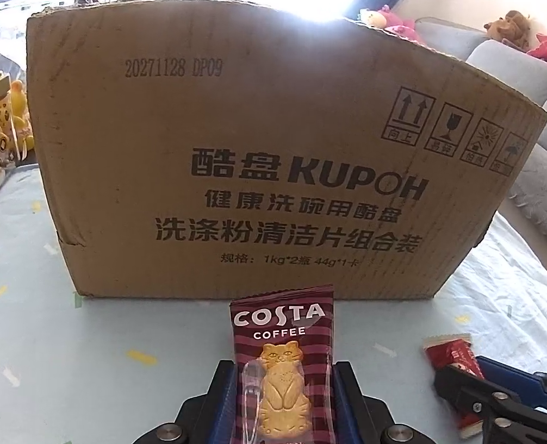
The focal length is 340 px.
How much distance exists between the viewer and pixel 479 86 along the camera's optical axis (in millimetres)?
110

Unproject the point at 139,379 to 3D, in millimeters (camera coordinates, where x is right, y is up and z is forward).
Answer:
(-64, -71, 135)

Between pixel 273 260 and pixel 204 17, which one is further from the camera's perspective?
pixel 273 260

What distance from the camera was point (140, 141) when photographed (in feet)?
0.374

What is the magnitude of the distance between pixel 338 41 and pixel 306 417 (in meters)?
0.127

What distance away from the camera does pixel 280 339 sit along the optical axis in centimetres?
12.3

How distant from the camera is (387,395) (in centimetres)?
14.8

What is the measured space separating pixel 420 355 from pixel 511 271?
0.574ft

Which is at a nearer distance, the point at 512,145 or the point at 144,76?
the point at 144,76

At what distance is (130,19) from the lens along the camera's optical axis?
0.086 meters

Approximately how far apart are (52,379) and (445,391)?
0.664 feet

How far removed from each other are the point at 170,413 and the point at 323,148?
5.07 inches

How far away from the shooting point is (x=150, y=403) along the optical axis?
0.127m

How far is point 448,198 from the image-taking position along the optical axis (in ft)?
0.487

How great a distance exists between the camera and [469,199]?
5.89 inches

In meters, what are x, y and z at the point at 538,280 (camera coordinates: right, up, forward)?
(0.273, -0.046, 0.262)

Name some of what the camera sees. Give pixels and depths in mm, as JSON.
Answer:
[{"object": "brown cardboard box", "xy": [277, 133], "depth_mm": 120}, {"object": "maroon Costa biscuit packet", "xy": [282, 394], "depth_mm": 105}, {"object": "red snack", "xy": [451, 351], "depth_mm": 161}]

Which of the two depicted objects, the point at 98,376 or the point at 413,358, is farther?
the point at 413,358
